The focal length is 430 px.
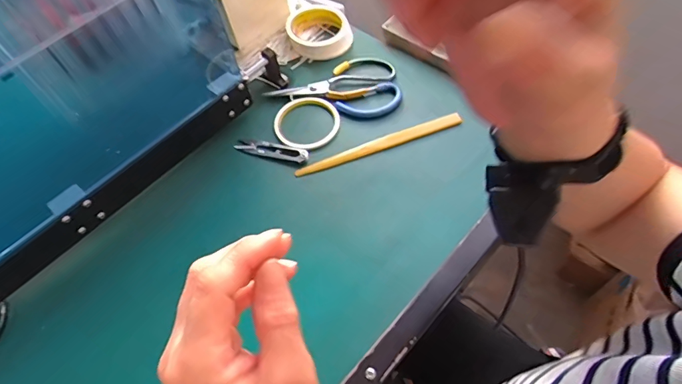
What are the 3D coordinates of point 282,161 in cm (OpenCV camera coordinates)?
(-7.7, -4.1, 56.5)

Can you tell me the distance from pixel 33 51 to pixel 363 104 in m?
0.386

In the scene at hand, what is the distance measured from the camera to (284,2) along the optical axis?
2.238 ft

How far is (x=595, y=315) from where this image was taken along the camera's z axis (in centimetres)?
97.2

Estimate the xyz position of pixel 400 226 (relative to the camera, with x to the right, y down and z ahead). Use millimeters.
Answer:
(73, 43, 527)

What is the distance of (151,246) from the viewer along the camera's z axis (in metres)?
0.549

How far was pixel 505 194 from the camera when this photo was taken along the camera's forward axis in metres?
0.222

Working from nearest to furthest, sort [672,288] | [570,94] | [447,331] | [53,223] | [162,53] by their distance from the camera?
[570,94], [672,288], [53,223], [162,53], [447,331]

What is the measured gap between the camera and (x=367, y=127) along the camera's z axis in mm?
601

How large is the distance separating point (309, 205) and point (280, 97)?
17.6 cm

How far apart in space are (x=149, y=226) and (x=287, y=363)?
17.18 inches

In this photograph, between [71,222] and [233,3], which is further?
[233,3]

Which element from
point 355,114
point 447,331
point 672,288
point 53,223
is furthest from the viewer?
point 447,331

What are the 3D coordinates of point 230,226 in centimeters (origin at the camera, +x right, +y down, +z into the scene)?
(-14.7, 4.6, 57.1)

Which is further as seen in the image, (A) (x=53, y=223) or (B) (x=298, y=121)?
(B) (x=298, y=121)

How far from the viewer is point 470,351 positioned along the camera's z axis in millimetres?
698

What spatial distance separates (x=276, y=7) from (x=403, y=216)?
1.315ft

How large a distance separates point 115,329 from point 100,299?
40 millimetres

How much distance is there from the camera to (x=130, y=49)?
0.502m

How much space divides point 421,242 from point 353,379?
0.596 feet

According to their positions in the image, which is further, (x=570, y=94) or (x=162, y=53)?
(x=162, y=53)

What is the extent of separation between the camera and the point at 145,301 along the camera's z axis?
20.72 inches

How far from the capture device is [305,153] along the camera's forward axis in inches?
22.28
